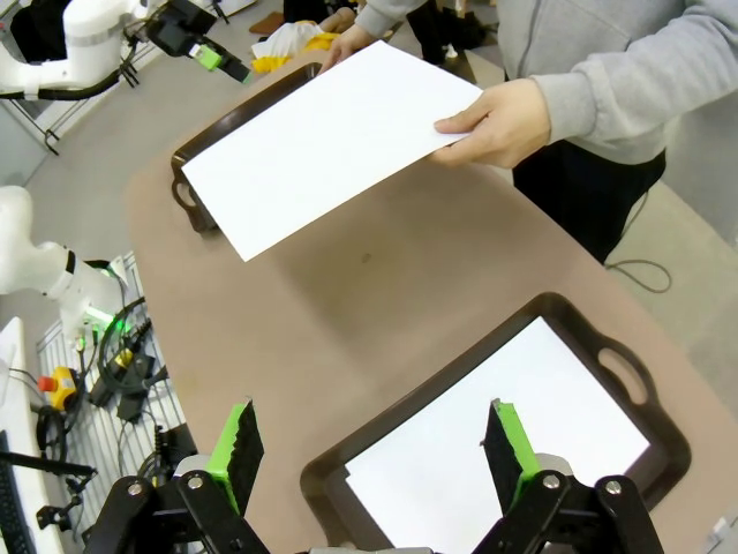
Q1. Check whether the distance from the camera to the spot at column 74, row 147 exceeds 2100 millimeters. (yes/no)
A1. Yes.

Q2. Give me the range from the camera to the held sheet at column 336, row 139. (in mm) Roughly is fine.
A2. 421

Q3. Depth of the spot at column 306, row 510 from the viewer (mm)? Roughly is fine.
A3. 460

